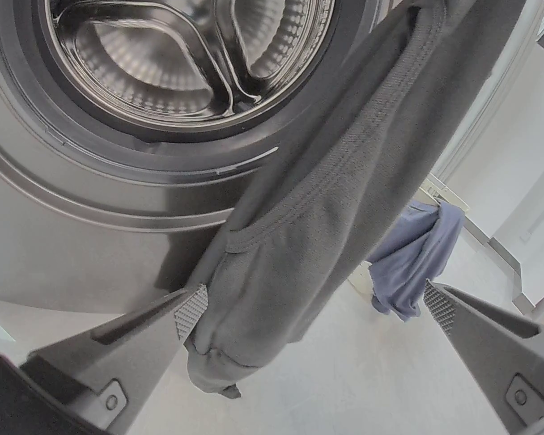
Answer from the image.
Seen from the camera, the surface at 112,248 lies at a depth of 25.2 centimetres.
From where the picture was taken, the surface at 128,193 is about 21.5 centimetres away.
The camera sees the surface at 461,181 at a depth of 167.7 centimetres.
Looking through the camera, the surface at 472,232 is about 171.6 centimetres away.
The nearer to the camera, of the surface at 507,218 and the surface at 189,245, is the surface at 189,245.
From the surface at 507,218 to the surface at 472,232 it is 39.8 centimetres.
